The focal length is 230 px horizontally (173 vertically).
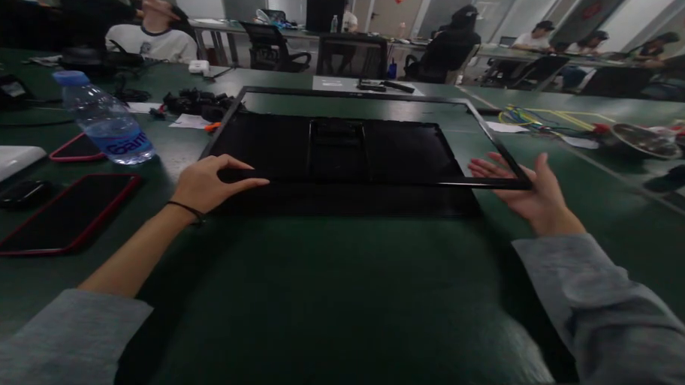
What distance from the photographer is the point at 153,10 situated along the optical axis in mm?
1111

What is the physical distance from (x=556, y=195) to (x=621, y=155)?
63.5 cm

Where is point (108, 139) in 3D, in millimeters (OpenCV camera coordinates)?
(-409, -122, 371)

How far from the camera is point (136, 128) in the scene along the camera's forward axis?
0.378 meters

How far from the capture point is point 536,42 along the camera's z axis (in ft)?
12.270

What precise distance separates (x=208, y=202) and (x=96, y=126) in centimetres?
30.6

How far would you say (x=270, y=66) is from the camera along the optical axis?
86.11 inches

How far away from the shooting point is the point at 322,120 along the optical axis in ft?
1.619

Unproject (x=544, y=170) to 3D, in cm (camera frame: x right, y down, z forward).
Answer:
(29.3, -4.4, 35.1)

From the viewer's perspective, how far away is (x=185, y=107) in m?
0.582

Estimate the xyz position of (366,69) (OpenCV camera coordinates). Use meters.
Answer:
(0.478, -3.150, 4.060)

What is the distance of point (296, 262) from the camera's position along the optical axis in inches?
12.23

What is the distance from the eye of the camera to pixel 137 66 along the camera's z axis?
0.843 m

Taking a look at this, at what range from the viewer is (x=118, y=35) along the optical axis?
1.192 metres
